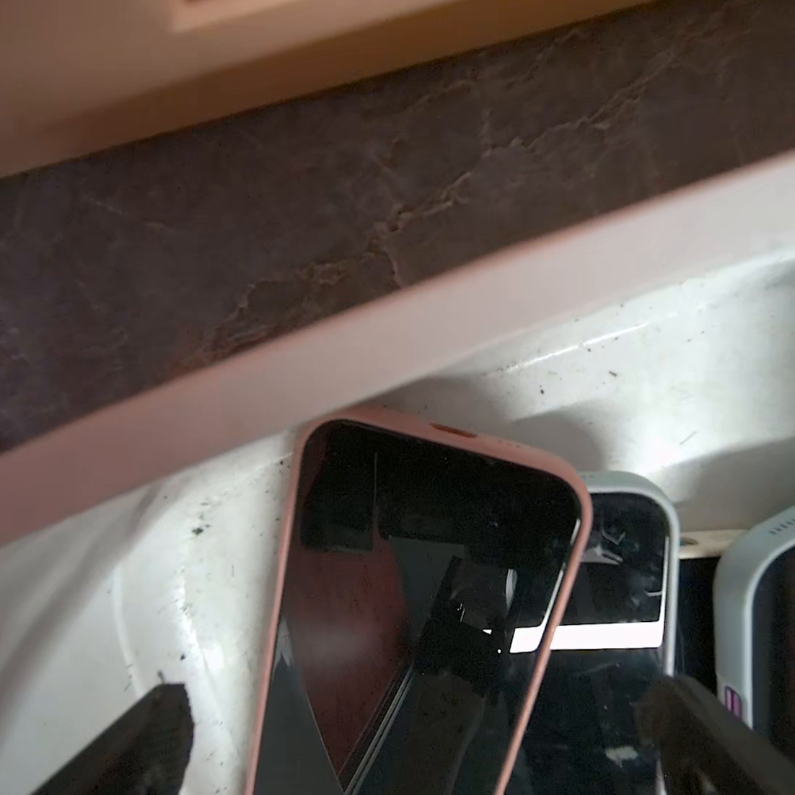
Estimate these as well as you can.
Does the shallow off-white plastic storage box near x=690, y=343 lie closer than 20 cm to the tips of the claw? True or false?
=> True
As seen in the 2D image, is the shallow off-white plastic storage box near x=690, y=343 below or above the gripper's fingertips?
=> The shallow off-white plastic storage box near x=690, y=343 appears above the gripper's fingertips in the 2D image.
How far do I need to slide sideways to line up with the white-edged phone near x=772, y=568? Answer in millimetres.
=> Looks like 89 mm right.
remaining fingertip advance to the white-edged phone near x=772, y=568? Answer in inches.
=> Approx. 1.3 in.
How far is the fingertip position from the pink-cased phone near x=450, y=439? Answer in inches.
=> I estimate 2.1 in.
